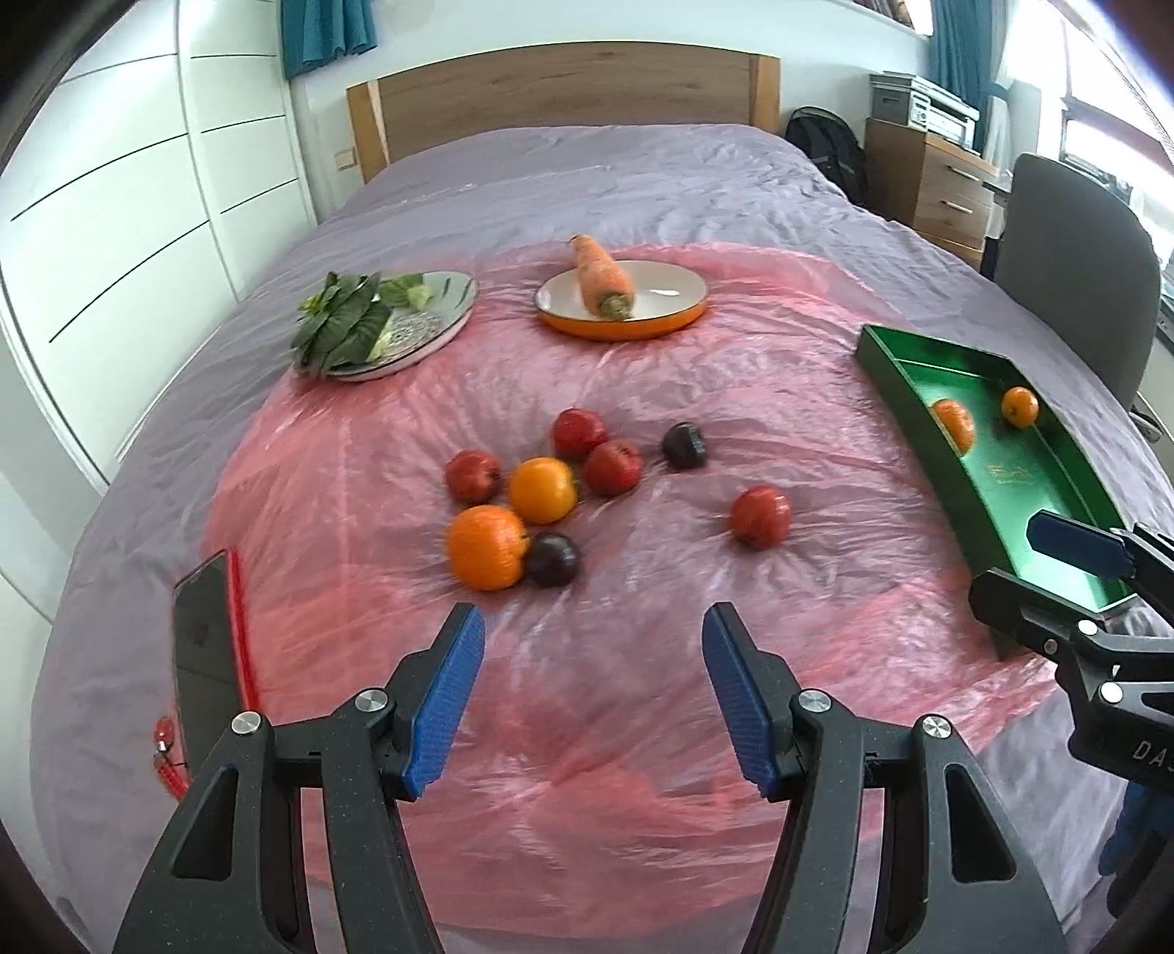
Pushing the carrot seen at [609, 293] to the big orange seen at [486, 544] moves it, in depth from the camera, closer
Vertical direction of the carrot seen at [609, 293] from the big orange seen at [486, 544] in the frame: up
